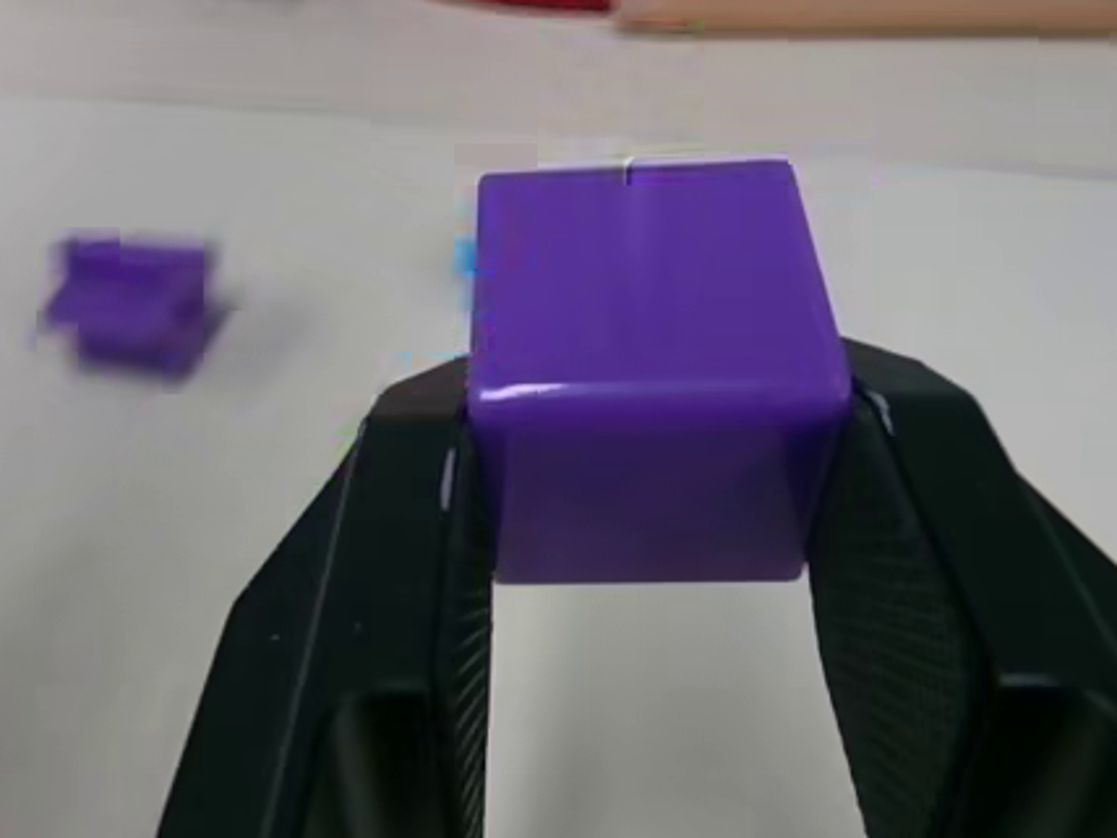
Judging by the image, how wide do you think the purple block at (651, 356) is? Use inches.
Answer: 1.1
